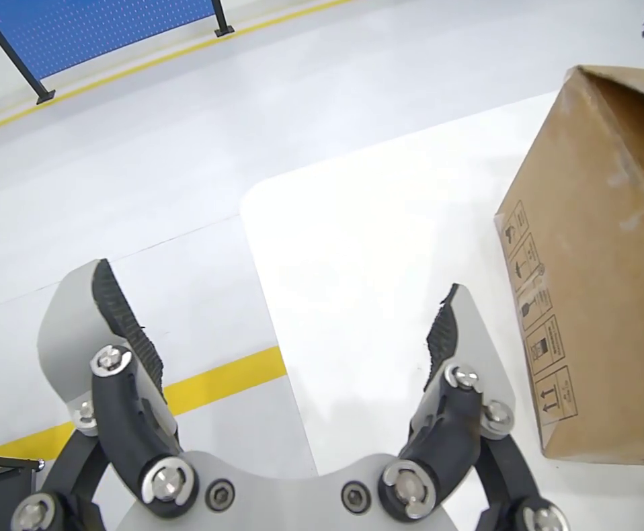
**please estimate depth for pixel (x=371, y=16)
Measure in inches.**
86.0 in

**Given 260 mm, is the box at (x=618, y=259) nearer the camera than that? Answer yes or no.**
yes

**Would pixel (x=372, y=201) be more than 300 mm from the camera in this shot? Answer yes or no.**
yes

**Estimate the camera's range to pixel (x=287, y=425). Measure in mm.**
905 mm

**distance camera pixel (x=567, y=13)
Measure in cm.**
205.0 cm

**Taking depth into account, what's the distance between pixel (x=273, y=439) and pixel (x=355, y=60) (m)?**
1.989 m

